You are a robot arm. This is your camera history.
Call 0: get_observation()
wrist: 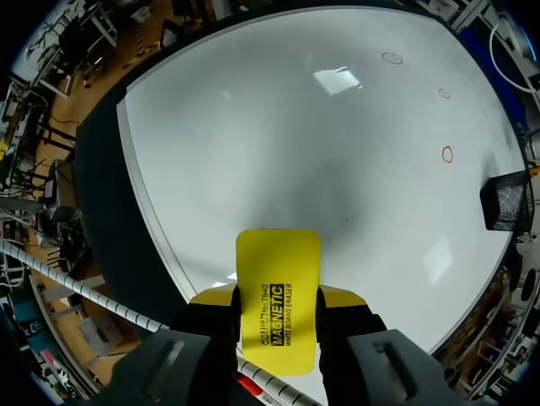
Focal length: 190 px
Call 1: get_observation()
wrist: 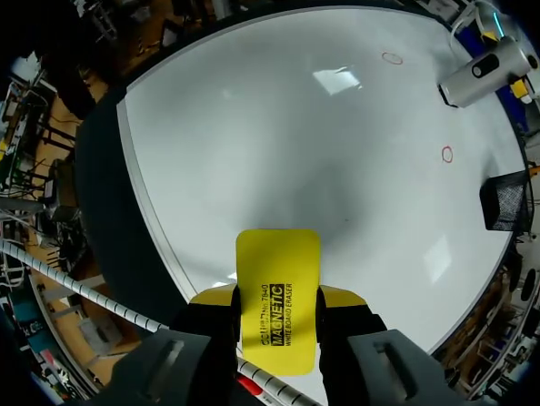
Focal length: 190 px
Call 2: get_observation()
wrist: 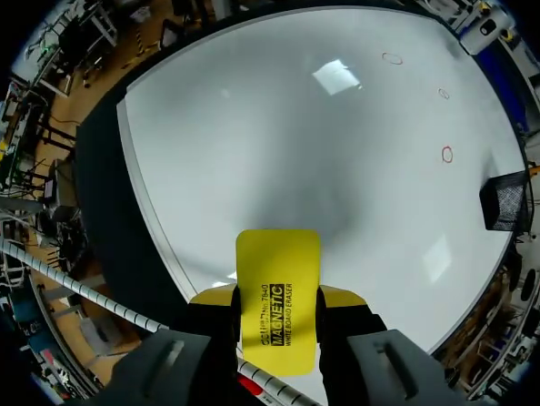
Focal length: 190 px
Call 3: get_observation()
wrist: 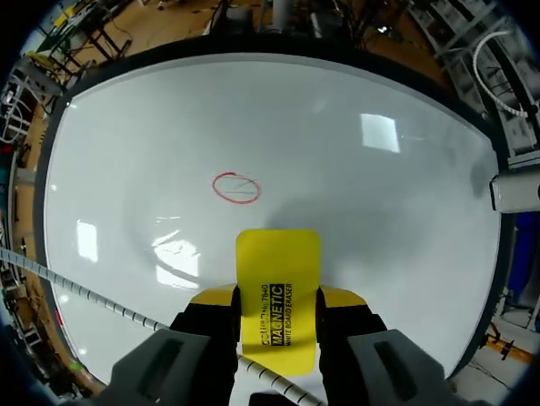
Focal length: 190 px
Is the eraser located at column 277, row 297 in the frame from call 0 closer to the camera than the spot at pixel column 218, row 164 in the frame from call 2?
Yes

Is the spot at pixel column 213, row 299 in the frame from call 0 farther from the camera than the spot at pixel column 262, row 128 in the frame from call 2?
No

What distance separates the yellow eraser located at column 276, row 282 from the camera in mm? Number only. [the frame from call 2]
94

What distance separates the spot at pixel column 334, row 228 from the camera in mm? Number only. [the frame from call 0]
166

